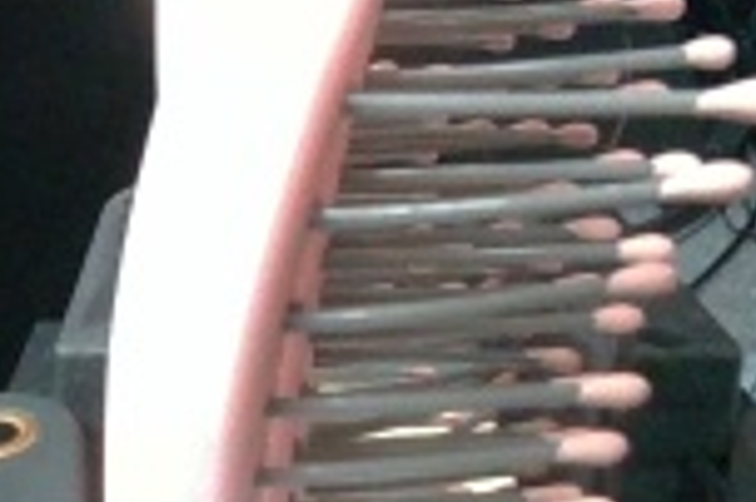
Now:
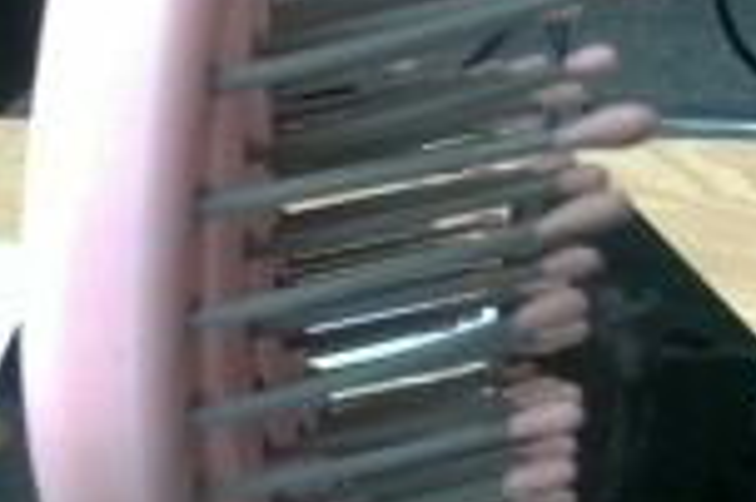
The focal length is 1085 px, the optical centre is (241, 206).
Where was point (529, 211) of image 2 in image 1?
moved
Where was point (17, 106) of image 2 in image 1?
hidden
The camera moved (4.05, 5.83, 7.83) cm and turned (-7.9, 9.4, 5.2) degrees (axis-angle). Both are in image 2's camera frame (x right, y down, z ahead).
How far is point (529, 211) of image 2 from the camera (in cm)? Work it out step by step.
Match in image 1: it moved, so can't triangulate
Depth by eye ≈ 7.4 cm
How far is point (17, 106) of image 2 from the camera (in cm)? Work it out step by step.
Match in image 1: hidden, so can't triangulate
Depth by eye ≈ 147.0 cm
